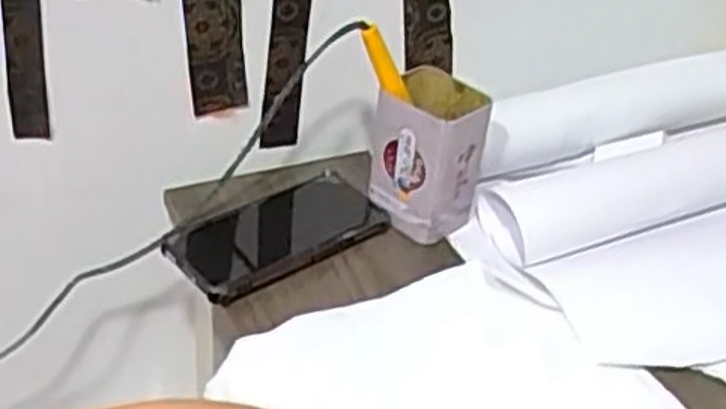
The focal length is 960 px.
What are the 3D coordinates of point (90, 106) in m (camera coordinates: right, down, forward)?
(-0.216, -0.078, 0.760)

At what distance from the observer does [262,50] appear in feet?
2.562

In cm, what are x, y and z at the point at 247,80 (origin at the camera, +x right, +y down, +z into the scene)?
(-9.5, -10.2, 78.7)

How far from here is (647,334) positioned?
75.1 cm

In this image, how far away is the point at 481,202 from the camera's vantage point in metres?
0.773

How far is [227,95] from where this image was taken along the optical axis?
0.791m

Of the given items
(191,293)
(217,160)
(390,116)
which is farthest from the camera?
(191,293)

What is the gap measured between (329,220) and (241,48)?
0.520 ft

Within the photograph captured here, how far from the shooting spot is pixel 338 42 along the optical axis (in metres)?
0.705

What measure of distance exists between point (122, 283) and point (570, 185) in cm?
40.0

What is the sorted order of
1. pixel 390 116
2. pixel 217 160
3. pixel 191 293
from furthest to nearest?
pixel 191 293
pixel 217 160
pixel 390 116

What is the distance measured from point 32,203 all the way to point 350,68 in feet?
0.916

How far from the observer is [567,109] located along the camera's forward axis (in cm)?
83.6

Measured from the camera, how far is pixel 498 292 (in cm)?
69.5

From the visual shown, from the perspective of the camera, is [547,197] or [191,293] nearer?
[547,197]

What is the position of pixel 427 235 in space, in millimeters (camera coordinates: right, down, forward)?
(50, 24, 748)

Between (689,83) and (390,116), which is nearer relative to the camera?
(390,116)

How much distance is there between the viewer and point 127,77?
2.492ft

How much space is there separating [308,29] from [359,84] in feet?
0.210

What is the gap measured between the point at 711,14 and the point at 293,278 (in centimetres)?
56.0

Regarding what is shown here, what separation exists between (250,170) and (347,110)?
3.96 inches

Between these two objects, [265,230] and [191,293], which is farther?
[191,293]

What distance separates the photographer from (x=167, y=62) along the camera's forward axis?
76.2cm
